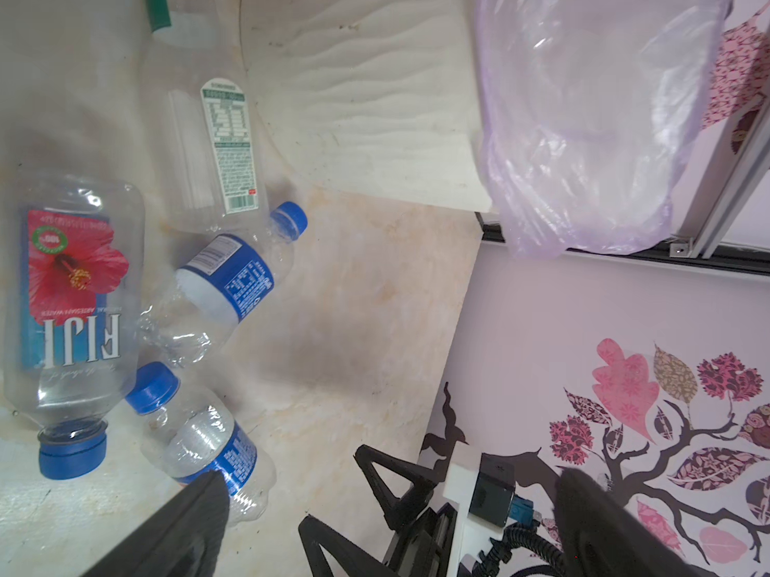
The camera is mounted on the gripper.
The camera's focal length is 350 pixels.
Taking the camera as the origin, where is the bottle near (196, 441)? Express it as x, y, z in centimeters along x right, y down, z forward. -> (-14.1, 10.2, 25.8)
